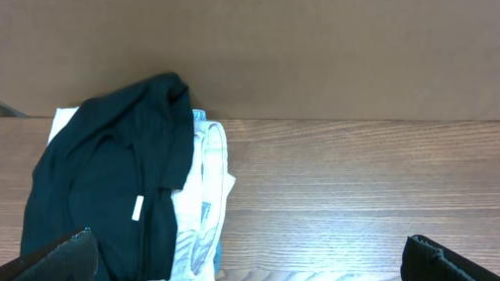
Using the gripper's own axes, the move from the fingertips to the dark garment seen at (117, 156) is 0.166 m to the left, 0.129 m down and 0.271 m forward.
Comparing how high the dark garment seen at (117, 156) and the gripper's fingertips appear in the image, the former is higher.
